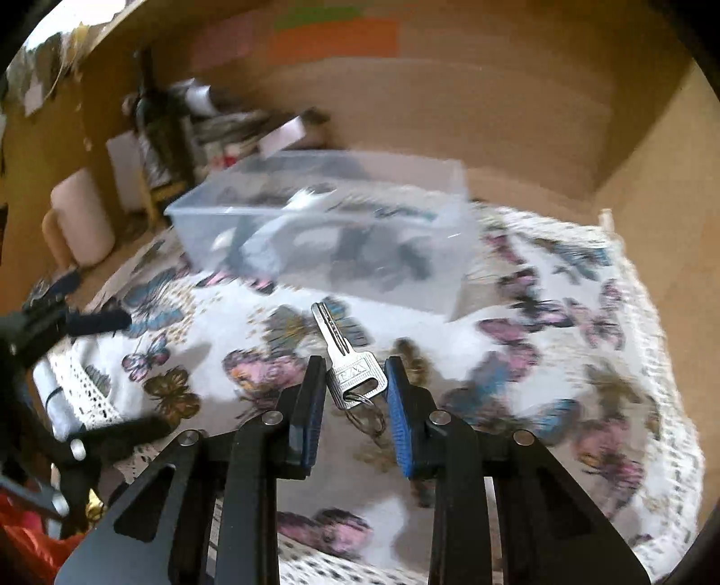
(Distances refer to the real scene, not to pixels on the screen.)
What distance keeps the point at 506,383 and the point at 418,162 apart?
0.24 meters

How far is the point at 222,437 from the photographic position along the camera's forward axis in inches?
2.75

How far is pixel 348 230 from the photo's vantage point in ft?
0.58

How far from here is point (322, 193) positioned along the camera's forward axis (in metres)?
0.28

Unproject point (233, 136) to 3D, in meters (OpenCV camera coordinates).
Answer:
(-0.167, -0.225, 0.312)

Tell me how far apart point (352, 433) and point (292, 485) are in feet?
0.15

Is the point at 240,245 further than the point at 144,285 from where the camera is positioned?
No

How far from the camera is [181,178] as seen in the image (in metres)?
0.31

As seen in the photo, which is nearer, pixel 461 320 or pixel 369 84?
pixel 461 320

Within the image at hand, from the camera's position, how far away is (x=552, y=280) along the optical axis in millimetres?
226

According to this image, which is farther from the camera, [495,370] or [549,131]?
[549,131]

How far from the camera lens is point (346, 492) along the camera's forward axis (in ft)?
0.39

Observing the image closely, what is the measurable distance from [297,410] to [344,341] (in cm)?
5.0

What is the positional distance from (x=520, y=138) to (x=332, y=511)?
446 millimetres

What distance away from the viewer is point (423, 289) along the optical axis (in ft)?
0.63

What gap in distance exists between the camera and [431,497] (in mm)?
113

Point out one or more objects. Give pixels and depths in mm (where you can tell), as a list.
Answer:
- clear plastic box (333, 229)
- silver key (346, 360): 118 mm
- butterfly cloth (517, 383): 158 mm
- pink mug (81, 221)

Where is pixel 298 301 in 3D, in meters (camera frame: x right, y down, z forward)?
(-0.044, 0.002, 0.219)
